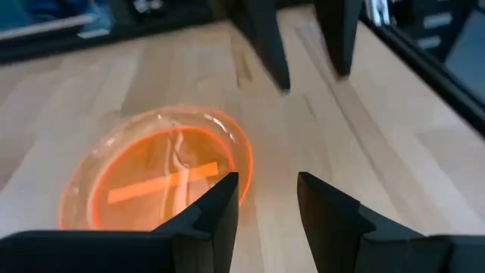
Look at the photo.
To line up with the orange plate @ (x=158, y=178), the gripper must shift left.
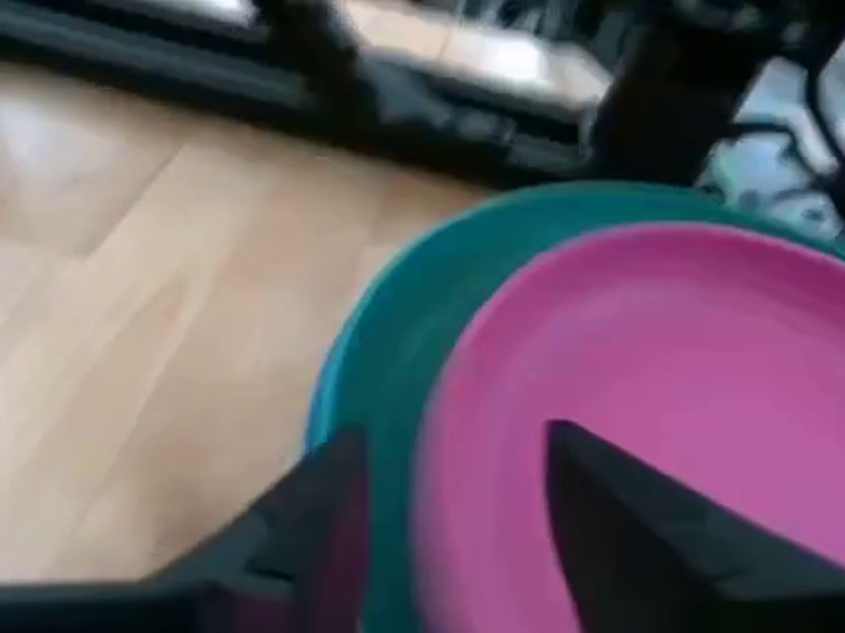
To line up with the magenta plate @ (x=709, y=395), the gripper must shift right.
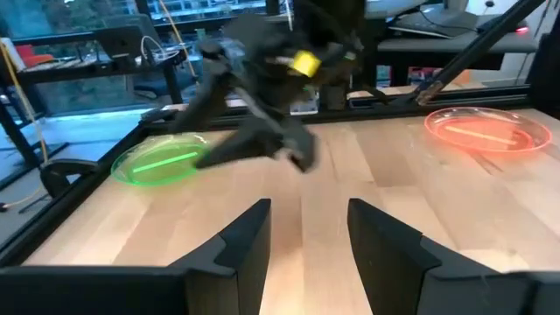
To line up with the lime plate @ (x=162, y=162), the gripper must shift left.
